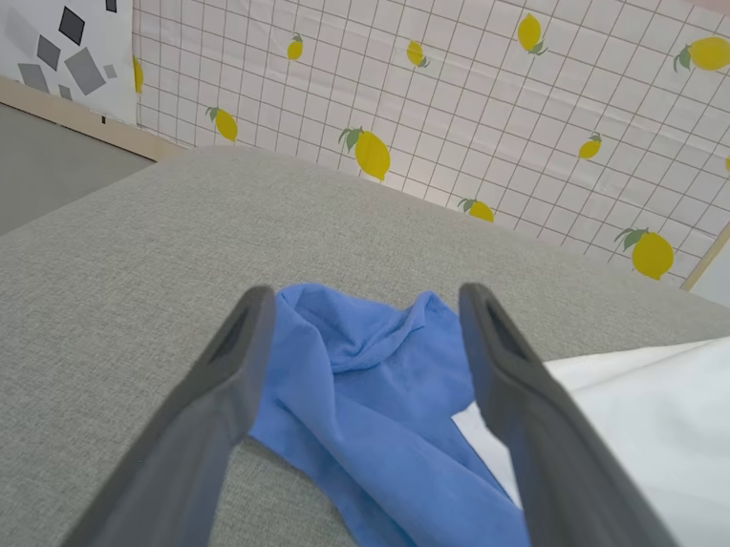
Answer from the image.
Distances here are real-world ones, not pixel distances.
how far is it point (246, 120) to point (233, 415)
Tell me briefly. Somewhere around 101.2cm.
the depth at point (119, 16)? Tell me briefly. It's about 94.4cm away.
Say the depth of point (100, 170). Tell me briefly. 102.6cm or so.
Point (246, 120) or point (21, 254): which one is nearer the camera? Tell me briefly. Point (21, 254) is in front.
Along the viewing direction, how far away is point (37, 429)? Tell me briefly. I'd estimate 18.7cm.
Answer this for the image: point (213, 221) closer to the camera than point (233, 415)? no
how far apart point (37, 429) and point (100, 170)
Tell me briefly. approx 100.5cm
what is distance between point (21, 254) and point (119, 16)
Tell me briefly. Somewhere around 90.8cm.
